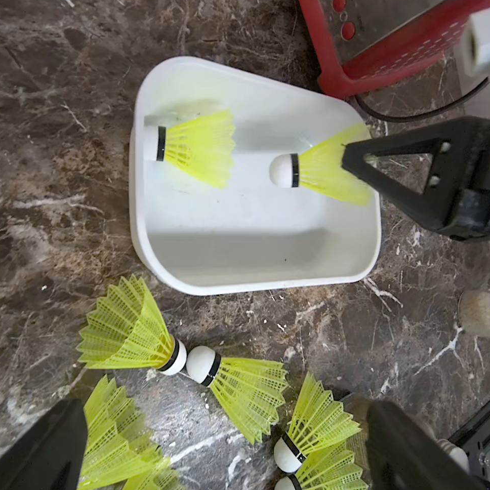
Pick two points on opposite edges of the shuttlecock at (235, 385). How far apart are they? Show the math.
Actual size ≈ 4.8 cm
Edges: (219, 401), (264, 360)
Size in pixels = √((264 − 219)² + (401 − 360)²) = 61 px
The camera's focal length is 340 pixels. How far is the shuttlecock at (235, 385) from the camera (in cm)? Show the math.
Depth = focal length × actual size ÷ size in pixels = 340 × 4.8 ÷ 61 = 26.8 cm
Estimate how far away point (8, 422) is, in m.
0.226
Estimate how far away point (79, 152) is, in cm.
26.6
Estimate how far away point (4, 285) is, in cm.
23.3
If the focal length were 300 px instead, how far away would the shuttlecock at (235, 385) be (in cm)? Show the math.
Depth = focal length × actual size ÷ size in pixels = 300 × 4.8 ÷ 61 = 23.6 cm
